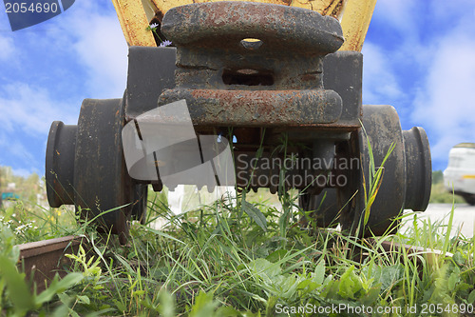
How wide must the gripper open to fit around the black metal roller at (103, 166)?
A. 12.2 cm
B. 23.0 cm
A
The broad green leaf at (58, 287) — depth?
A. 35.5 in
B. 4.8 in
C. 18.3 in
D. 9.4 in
A
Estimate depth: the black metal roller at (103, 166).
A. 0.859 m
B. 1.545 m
B
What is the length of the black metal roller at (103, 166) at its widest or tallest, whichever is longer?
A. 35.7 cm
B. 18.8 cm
A
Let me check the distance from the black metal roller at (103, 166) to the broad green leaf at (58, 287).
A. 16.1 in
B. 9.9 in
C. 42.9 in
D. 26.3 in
D
